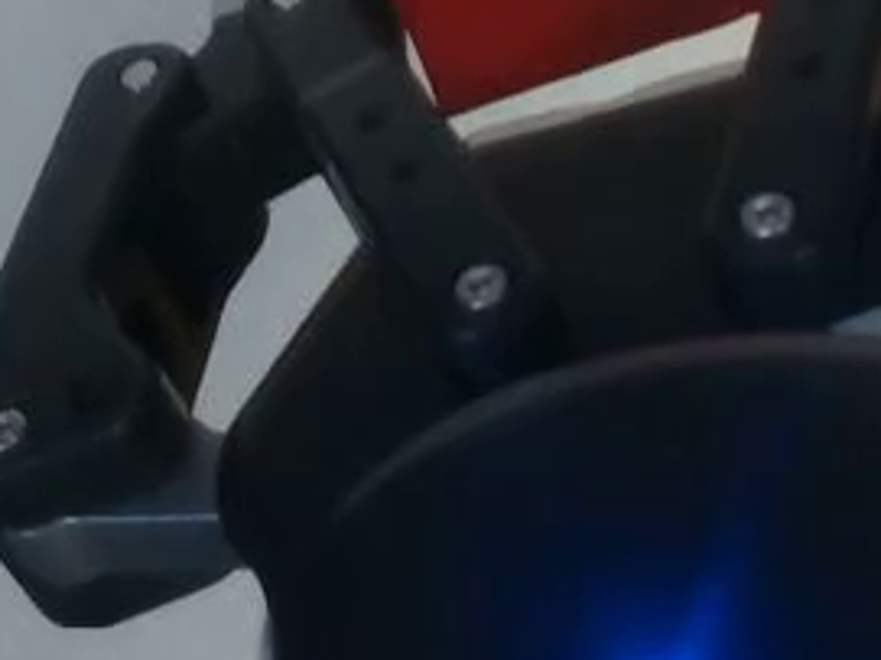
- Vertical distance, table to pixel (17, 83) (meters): 0.000
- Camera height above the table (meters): 0.414
